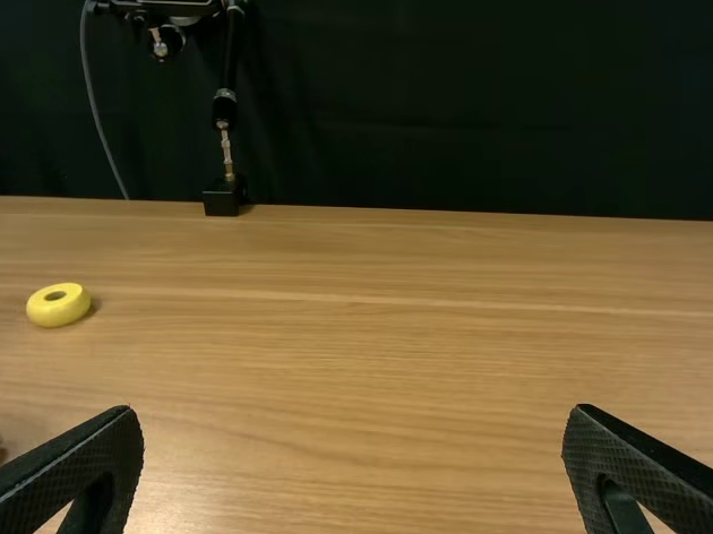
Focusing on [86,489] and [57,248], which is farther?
[57,248]

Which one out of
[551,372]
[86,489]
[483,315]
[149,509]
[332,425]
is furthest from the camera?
[483,315]

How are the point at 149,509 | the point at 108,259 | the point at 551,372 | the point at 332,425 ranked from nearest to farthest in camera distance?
the point at 149,509 < the point at 332,425 < the point at 551,372 < the point at 108,259

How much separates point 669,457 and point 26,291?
0.520 m

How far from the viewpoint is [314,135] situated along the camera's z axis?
672 millimetres

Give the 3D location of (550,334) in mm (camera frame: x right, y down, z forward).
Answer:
(167, 58, 379)

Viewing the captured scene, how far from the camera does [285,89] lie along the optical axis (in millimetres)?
647

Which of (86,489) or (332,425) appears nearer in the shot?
(86,489)

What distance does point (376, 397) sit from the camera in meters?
0.313

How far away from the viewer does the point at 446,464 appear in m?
0.266

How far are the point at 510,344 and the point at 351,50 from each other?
464mm

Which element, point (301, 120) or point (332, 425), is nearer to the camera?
point (332, 425)

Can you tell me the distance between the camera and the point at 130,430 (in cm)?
9.0

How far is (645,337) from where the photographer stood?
37.6cm

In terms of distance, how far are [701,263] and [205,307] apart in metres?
0.540

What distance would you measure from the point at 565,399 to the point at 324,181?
1.629 feet

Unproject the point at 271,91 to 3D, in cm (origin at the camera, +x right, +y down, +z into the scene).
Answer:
(-12.7, -26.1, 64.9)

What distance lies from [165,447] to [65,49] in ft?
2.133

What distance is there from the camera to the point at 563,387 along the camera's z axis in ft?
1.064

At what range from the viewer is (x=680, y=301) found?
0.428 meters

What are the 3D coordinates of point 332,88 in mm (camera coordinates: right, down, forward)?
(-35, -260, 640)

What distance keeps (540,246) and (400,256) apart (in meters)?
0.174

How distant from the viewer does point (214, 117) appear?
0.581m
